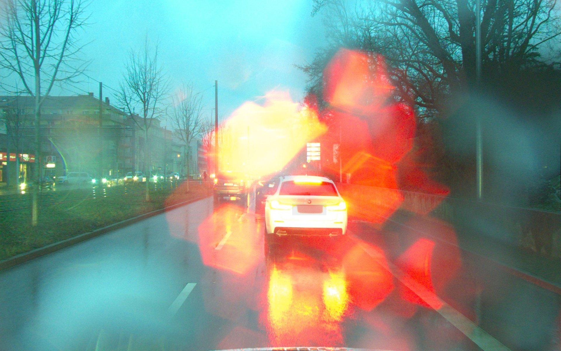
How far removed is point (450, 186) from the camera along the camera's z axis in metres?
16.5

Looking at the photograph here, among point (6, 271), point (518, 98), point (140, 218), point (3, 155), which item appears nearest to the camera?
point (6, 271)

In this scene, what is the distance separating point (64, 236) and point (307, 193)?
5343 millimetres

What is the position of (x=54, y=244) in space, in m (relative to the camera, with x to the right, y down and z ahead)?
(-4.43, 1.32, 9.05)

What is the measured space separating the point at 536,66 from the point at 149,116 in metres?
15.6

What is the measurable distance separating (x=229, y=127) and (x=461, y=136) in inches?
1470

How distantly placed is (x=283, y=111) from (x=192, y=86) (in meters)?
32.0

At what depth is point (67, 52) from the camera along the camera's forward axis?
36.2 feet

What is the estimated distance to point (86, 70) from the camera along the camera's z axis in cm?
1162

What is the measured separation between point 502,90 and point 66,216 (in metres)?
14.8

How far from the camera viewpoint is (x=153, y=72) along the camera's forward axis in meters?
21.1

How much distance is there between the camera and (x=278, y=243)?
9652 mm

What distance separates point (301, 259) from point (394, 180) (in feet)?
54.1

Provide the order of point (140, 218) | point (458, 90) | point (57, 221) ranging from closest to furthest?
1. point (57, 221)
2. point (140, 218)
3. point (458, 90)

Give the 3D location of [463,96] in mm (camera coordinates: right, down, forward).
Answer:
(6527, -2653, 17248)

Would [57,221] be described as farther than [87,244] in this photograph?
Yes

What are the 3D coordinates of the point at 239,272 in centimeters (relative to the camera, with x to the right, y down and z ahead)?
(-91, 190, 940)

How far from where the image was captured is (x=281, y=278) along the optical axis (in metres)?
9.59

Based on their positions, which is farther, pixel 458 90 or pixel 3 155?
pixel 3 155

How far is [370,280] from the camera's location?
949 cm

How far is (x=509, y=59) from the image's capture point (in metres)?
15.3

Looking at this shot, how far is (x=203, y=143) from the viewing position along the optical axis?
40.9m

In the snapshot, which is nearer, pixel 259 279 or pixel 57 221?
pixel 259 279
